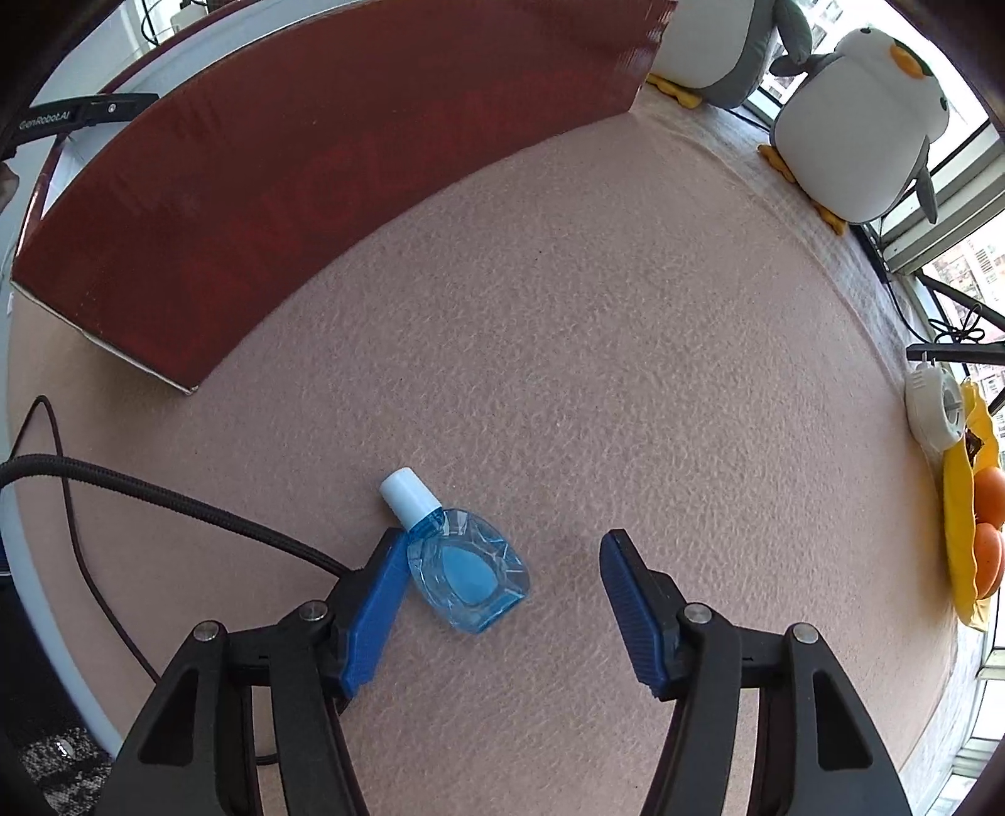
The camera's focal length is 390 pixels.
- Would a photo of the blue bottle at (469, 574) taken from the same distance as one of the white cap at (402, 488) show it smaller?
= no
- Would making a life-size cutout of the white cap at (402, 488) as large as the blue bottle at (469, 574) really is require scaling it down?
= no
